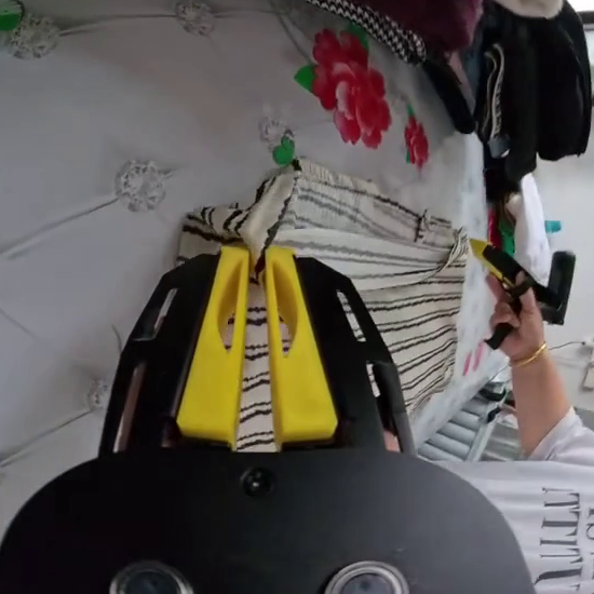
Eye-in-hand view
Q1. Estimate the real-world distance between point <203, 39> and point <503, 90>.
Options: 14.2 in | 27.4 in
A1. 14.2 in

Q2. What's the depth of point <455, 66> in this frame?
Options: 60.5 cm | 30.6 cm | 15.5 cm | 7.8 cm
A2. 30.6 cm

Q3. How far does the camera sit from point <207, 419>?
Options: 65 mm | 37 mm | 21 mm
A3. 65 mm

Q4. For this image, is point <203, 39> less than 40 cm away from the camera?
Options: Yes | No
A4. Yes

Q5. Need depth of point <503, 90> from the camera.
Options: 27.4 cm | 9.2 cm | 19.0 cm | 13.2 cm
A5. 27.4 cm

